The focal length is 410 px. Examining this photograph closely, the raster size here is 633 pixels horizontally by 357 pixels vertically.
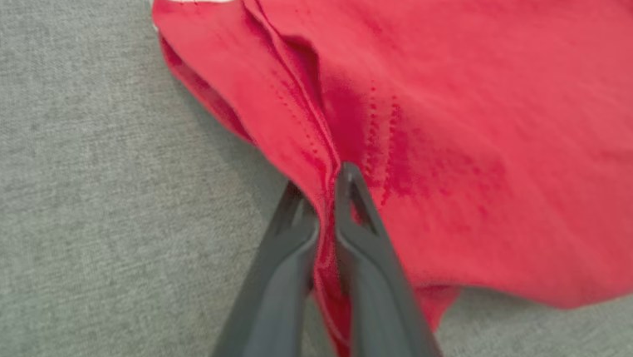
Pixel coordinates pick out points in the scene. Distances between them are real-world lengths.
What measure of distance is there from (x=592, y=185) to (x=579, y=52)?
61 millimetres

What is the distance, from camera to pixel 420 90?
0.438ft

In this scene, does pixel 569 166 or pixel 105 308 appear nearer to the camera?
pixel 105 308

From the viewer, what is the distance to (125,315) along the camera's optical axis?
10.4cm

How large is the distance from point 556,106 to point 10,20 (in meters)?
0.19

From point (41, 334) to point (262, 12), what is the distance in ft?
0.37

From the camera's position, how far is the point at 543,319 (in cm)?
13.3

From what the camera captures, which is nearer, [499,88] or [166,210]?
[166,210]

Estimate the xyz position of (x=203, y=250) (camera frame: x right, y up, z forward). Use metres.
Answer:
(-0.031, -0.020, 0.114)

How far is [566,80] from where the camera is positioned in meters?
0.14

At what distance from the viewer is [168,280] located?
0.11 meters

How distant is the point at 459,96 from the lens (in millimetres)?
136

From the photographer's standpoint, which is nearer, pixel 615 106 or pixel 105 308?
pixel 105 308

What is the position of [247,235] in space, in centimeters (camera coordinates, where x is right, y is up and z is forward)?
(-2.0, -1.6, 11.9)

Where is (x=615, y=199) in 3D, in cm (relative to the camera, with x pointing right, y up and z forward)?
(9.3, -0.6, 12.5)

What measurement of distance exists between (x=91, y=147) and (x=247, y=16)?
65 millimetres

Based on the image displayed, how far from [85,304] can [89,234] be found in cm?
1.8

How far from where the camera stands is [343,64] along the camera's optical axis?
12.2cm

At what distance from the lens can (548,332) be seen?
5.18 inches

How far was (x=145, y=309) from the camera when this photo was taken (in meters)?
0.10
